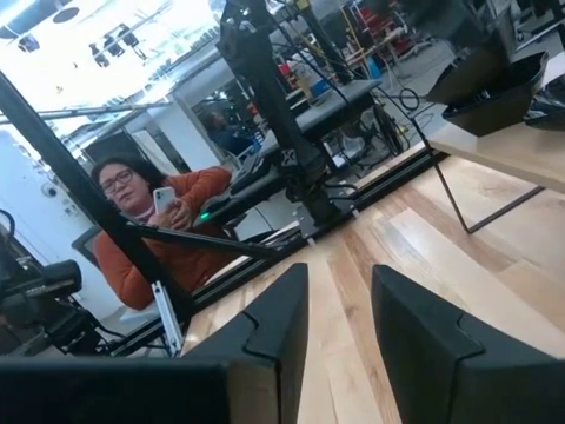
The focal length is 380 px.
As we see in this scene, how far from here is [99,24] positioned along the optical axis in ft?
13.138

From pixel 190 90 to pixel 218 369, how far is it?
4.658m

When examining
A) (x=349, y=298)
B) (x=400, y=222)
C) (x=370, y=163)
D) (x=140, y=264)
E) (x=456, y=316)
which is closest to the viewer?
(x=456, y=316)

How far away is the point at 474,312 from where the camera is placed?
39.0cm

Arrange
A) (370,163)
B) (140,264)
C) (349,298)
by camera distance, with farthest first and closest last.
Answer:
(370,163) > (140,264) > (349,298)

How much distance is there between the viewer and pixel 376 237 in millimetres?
665

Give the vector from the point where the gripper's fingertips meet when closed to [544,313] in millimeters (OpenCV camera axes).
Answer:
(228, 76, 232)

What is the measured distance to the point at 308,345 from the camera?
0.509 meters

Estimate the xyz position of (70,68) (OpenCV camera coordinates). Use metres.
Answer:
(-2.165, -1.462, 4.028)

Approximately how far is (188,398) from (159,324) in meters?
0.887

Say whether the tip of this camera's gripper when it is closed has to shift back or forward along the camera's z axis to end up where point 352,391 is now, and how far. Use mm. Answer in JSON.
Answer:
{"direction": "forward", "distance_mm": 288}

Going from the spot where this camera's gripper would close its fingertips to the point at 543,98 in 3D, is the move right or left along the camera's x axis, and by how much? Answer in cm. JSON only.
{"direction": "right", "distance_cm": 20.2}

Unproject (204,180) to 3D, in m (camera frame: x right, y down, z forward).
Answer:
(-0.278, -0.112, 1.396)

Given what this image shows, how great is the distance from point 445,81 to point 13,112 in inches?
27.48

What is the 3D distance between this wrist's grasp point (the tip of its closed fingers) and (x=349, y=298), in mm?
462

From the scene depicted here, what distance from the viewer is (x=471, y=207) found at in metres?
0.566

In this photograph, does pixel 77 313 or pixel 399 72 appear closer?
pixel 77 313

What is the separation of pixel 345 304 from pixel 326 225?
0.899 ft

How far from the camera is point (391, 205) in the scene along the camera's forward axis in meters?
0.741

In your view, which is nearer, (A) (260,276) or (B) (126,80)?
(A) (260,276)

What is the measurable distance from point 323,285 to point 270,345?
0.576 metres

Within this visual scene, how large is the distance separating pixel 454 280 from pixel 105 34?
452.4 centimetres

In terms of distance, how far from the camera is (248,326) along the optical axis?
69 millimetres

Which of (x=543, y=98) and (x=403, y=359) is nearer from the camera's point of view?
(x=403, y=359)

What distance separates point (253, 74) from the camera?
2.132ft

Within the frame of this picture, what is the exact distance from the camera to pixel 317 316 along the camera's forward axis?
55.9 cm

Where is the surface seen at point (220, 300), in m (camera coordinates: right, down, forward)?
(-0.131, 0.191, 0.831)
